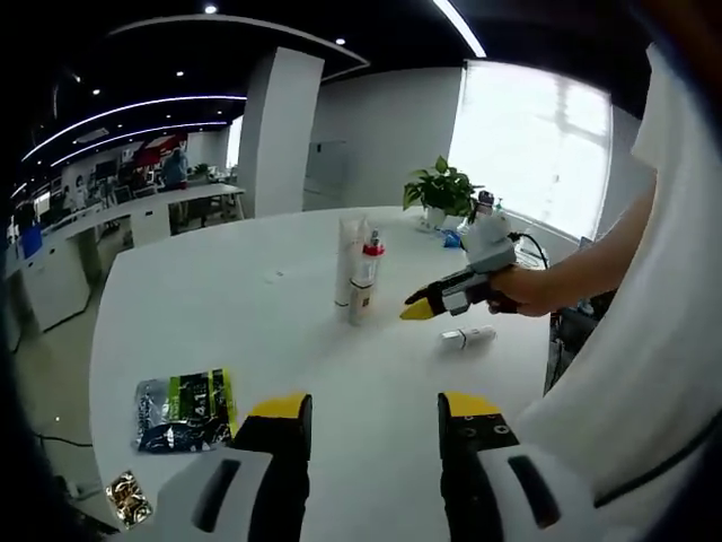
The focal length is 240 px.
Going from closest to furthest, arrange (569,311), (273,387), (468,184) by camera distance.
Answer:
(273,387) < (468,184) < (569,311)

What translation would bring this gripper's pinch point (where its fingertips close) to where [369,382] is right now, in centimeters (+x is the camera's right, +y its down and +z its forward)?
(-0.1, 8.0, 18.1)

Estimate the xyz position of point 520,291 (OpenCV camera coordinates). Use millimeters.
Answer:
(197, 8, 272)

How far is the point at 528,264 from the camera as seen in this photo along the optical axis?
3.075 ft

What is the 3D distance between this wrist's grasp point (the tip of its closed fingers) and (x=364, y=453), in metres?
0.16

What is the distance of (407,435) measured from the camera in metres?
0.24

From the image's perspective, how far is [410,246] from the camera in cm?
86.2

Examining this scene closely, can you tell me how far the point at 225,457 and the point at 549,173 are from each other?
2643mm

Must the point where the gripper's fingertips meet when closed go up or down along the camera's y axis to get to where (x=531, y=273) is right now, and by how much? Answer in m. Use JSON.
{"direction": "up", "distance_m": 0.067}

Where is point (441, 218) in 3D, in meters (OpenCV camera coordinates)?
(0.321, -0.309, 1.034)

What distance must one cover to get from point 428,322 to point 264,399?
322mm

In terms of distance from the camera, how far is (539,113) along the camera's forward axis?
145.2cm

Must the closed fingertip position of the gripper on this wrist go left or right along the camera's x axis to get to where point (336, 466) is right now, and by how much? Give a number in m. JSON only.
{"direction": "left", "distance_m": 0.033}

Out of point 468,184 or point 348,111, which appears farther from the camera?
point 348,111

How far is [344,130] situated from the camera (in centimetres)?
287.2

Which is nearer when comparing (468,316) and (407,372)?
(407,372)

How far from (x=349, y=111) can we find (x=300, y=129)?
0.91 metres

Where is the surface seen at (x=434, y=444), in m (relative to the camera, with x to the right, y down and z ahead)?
(0.074, 0.185, 0.228)

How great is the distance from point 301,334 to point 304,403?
0.29m

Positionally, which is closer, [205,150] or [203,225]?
[203,225]

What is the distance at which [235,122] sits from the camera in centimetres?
402.2

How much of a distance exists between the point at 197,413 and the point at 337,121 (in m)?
3.73

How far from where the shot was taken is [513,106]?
62.92 inches

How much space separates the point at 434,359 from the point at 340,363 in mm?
150

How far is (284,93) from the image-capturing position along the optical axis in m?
1.89

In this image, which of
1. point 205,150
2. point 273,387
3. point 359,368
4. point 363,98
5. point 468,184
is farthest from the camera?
point 205,150

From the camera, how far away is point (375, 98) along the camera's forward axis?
245.1 cm
